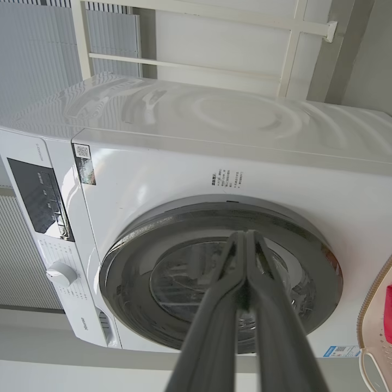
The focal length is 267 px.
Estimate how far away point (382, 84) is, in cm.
84.7
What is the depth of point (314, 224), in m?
0.459
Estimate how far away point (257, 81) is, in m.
1.234
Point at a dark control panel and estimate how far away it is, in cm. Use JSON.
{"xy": [39, 198], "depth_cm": 44.8}
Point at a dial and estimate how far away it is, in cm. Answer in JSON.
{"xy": [61, 274], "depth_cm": 53.5}
